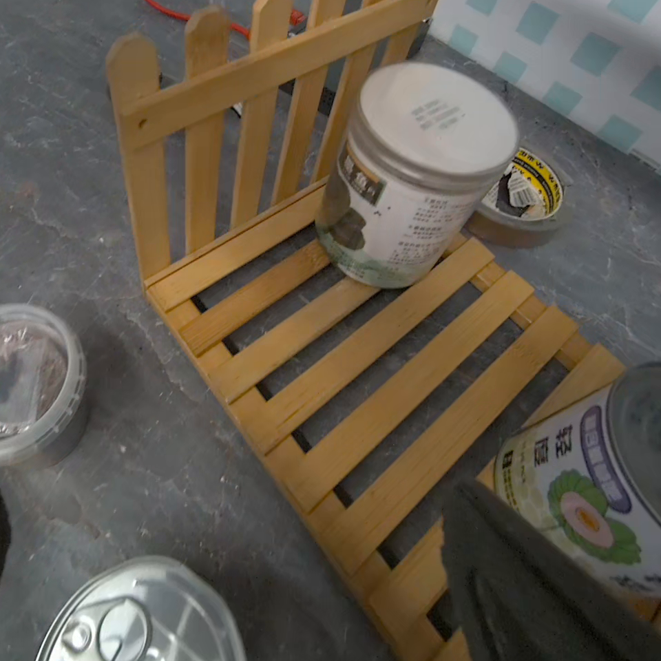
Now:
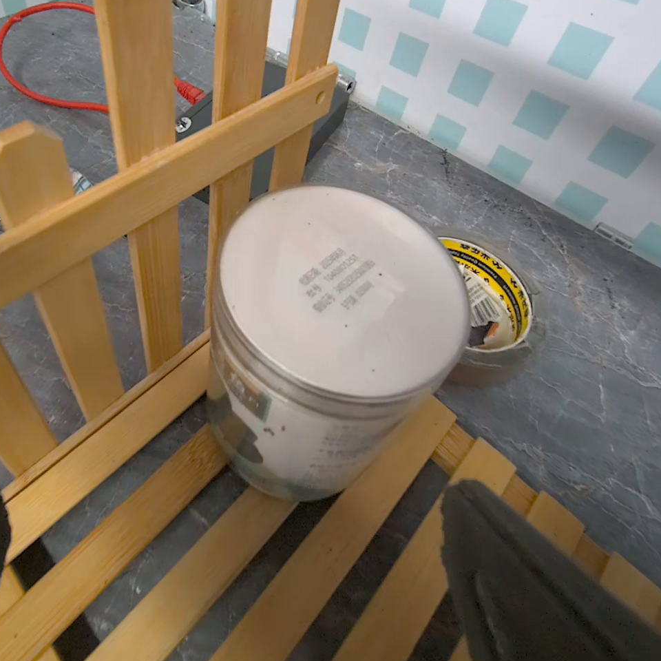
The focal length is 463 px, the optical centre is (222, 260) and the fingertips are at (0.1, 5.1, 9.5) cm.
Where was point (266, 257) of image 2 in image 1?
[391, 96]
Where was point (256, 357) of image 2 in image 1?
[385, 149]
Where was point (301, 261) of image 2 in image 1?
[412, 102]
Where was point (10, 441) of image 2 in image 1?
[197, 221]
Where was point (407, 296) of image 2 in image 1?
[480, 129]
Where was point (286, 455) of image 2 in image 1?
[384, 234]
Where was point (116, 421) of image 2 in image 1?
[250, 232]
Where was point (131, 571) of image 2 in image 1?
[261, 318]
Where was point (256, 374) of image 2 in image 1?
[380, 164]
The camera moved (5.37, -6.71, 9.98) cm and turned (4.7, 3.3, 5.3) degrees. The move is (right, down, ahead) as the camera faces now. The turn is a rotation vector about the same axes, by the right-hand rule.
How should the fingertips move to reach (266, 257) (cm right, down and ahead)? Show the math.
In image 1: (391, 96)
Lens distortion: small, but non-square pixels can throw off triangulation
Depth: about 16.3 cm
Right of the camera = (x - centre x) * depth / focal length = (266 - 222) * 16.3 / 463 = 1.5 cm
Down from the camera = (y - centre y) * depth / focal length = (257 - 260) * 16.3 / 463 = -0.1 cm
From the fingertips = (right, down, depth) - fingertips = (1.5, -0.1, 16.3) - (0.1, 5.1, 9.5) = (1.4, -5.2, 6.8) cm
Between the fingers? no
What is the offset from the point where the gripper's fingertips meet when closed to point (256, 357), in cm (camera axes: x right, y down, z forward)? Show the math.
In image 1: (385, 149)
Lens distortion: small, but non-square pixels can throw off triangulation
Depth: about 14.0 cm
Right of the camera: about 1.0 cm
Down from the camera: about 2.7 cm
From the fingertips = (right, down, depth) - fingertips = (1.0, 2.7, 14.0) - (0.1, 5.1, 9.5) = (0.9, -2.4, 4.5) cm
Between the fingers? no
